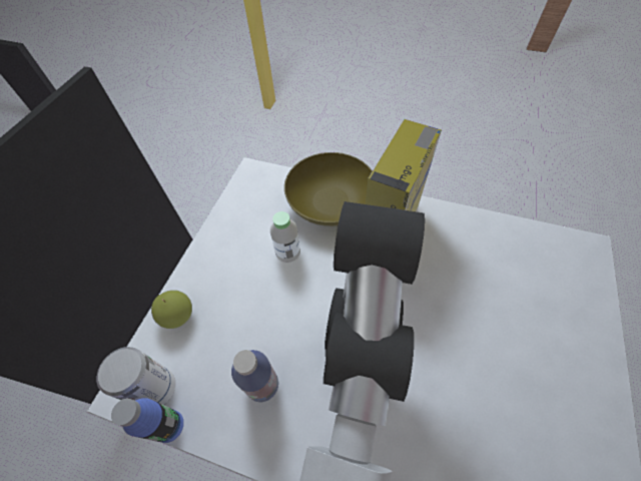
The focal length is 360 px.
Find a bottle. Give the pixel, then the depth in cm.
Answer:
(147, 420), 46.6 cm

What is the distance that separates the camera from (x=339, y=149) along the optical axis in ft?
6.875

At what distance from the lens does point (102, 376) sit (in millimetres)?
491

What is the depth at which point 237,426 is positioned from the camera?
56.2 centimetres

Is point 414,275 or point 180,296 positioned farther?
point 180,296

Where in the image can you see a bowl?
(326, 186)

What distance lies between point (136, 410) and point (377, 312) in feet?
1.054

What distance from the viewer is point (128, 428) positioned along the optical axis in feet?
1.491

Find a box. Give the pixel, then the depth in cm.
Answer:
(404,167), 56.8 cm

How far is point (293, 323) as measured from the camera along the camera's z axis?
651mm

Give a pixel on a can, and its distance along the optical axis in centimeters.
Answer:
(135,377), 48.9 centimeters

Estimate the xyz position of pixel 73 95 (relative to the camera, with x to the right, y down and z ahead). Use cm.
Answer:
(-54.7, -32.1, 79.8)

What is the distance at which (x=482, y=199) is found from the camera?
1.856 m

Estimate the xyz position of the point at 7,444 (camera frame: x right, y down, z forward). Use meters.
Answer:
(-1.135, 0.739, 1.305)

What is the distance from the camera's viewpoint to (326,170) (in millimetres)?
831

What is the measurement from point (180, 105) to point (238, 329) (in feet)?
7.100

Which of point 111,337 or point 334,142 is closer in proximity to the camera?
point 111,337

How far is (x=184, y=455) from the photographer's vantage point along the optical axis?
1.268 metres

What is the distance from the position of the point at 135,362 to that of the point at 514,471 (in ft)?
1.836

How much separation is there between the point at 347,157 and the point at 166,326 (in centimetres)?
50.3

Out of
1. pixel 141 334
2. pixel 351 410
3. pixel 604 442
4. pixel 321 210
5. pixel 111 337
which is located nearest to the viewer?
pixel 351 410
